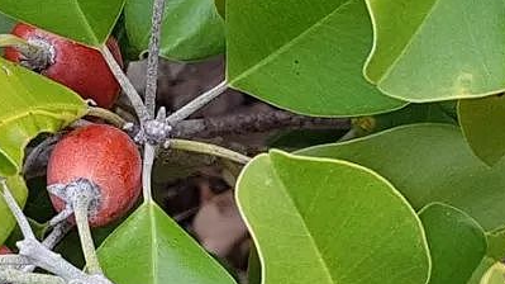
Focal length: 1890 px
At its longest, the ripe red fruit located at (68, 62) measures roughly 22 mm.
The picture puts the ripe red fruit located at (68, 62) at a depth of 344 mm.
